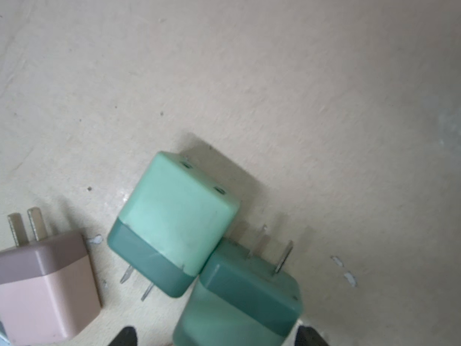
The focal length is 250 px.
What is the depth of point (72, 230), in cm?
13.7
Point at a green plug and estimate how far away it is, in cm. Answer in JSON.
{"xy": [242, 311], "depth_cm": 10.0}
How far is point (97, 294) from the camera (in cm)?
14.0
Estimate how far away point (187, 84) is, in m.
0.121
